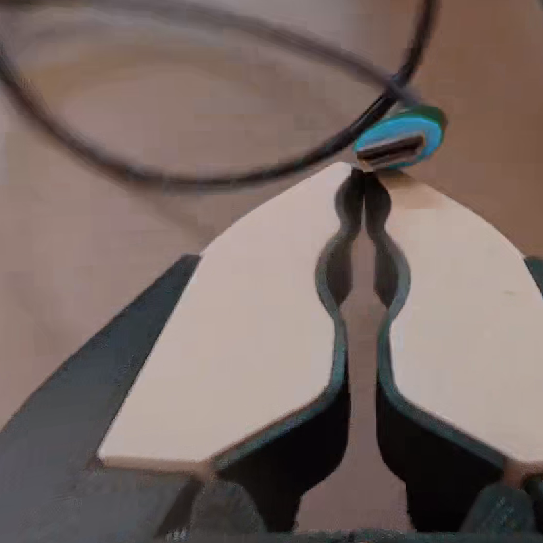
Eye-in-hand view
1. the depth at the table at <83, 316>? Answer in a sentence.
The depth of the table at <83, 316> is 22.9 centimeters.
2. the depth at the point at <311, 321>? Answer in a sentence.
The depth of the point at <311, 321> is 8.4 centimeters.
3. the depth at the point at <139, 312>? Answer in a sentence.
The depth of the point at <139, 312> is 9.0 centimeters.
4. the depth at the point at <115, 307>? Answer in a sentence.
The depth of the point at <115, 307> is 23.3 centimeters.
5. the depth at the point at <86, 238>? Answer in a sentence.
The depth of the point at <86, 238> is 23.5 centimeters.
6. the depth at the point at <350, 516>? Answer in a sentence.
The depth of the point at <350, 516> is 24.4 centimeters.
